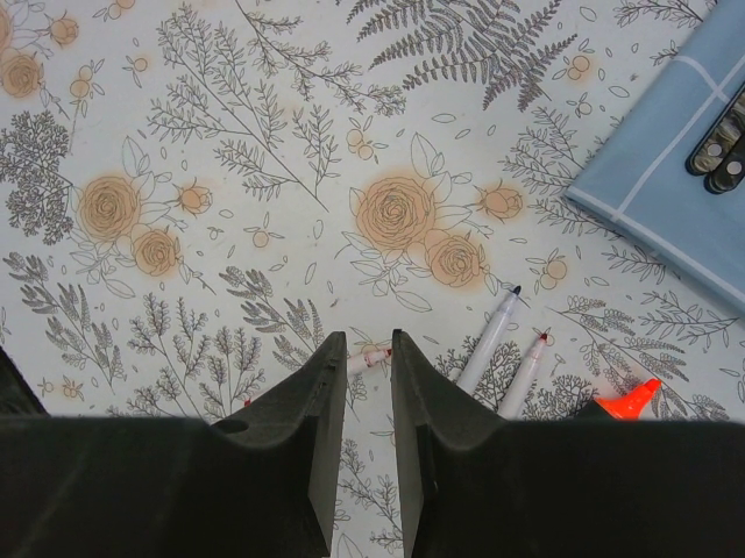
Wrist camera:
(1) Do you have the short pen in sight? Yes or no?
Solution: Yes.
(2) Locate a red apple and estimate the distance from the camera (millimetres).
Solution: Red apple not found.
